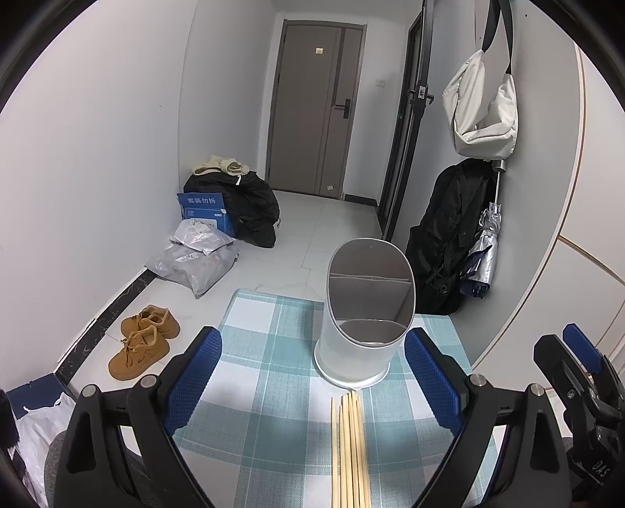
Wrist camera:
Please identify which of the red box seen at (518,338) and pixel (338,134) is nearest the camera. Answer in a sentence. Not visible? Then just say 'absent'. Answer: absent
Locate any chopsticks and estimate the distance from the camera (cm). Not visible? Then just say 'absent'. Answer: (349,449), 22.5 cm
